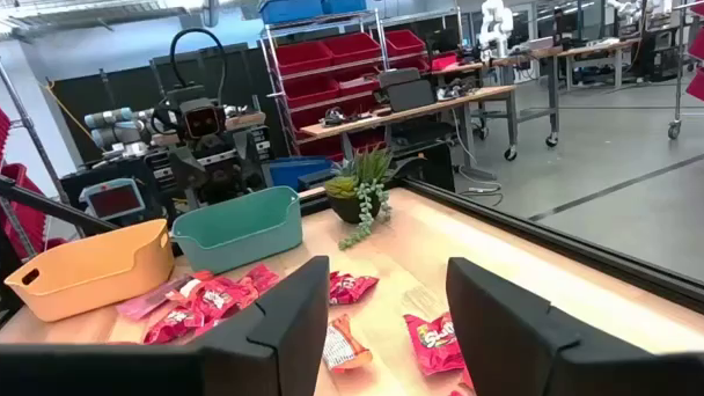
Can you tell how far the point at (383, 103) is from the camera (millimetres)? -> approximately 3295 millimetres
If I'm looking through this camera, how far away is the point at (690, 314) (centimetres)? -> approximately 31.1 centimetres
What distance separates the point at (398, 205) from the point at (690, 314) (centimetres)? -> approximately 46.7 centimetres
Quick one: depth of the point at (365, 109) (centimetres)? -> approximately 343.3 centimetres
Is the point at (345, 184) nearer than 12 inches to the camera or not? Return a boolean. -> false
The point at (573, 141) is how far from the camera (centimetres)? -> approximately 391.4 centimetres
